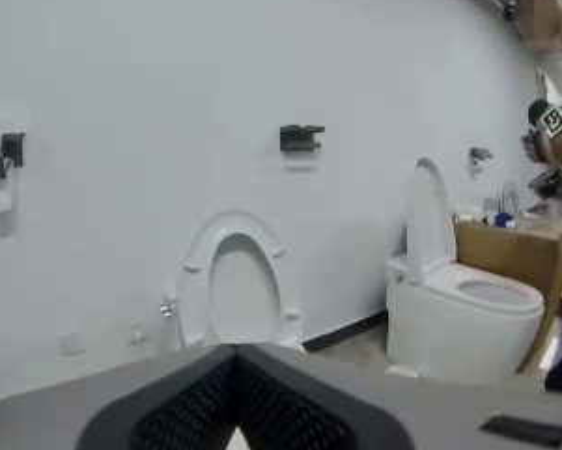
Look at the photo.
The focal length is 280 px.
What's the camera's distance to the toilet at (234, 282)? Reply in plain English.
Somewhere near 776 millimeters.
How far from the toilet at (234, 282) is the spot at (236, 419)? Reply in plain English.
Roughly 688 millimeters in a straight line.
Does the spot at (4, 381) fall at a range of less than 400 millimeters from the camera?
No
